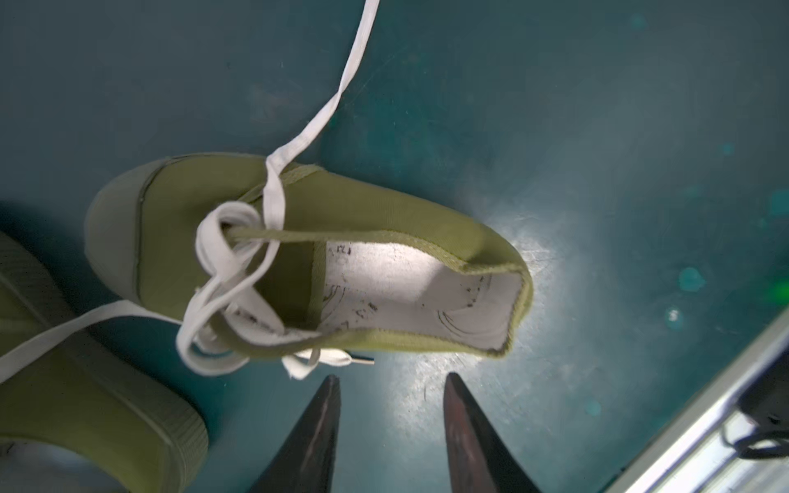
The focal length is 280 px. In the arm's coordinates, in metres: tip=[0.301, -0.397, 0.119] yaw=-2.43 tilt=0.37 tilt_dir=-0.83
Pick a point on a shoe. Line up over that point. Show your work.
Shoe: pixel (78, 401)
Going straight down, the gripper lands at: (392, 299)
Error right in the picture: about -0.189 m
Error up in the picture: about -0.047 m
Picture right, in the arm's axes = (cos(yaw), sin(yaw)) = (cos(-2.43), sin(-2.43)) = (-0.757, -0.653)
Picture up, in the arm's axes = (-sin(yaw), cos(yaw)) = (0.653, -0.757)
Move = error right * picture right + error up * picture up = -0.189 * (-0.757, -0.653) + (-0.047) * (0.653, -0.757) = (0.112, 0.159) m
Target = tip + move = (0.301, -0.397) + (0.112, 0.159) = (0.413, -0.238) m
Length of the move = sqrt(0.112^2 + 0.159^2) = 0.194 m
Lined up already (within 0.02 m)? 0.194 >= 0.02, so no
